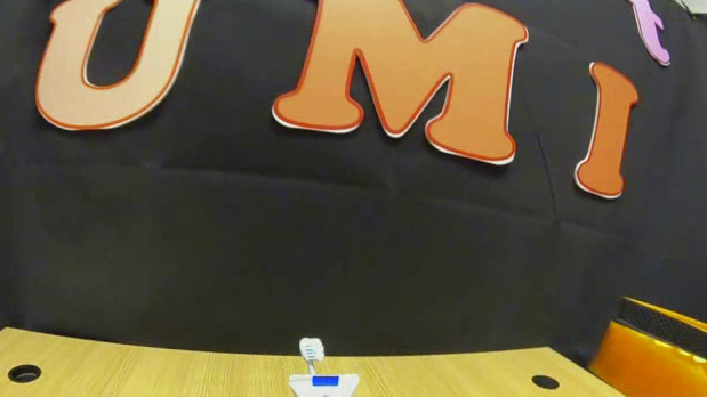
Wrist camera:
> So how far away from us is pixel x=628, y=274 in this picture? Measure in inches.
27 in
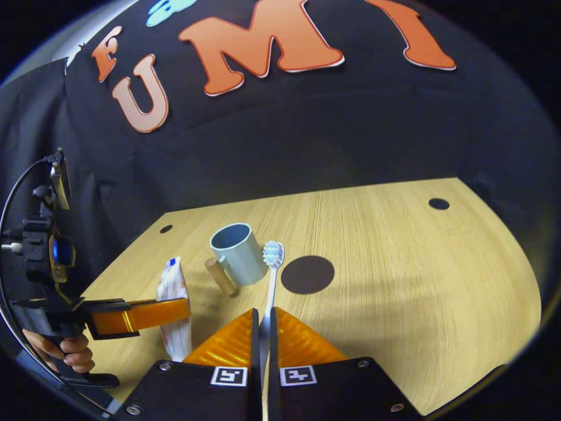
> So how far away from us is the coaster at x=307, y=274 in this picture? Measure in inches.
13 in
